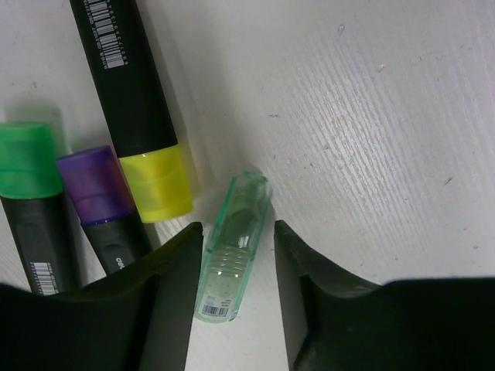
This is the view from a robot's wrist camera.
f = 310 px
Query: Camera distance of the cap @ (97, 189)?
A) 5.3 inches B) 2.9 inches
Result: A
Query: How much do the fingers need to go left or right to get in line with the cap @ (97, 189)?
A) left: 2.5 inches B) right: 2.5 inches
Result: A
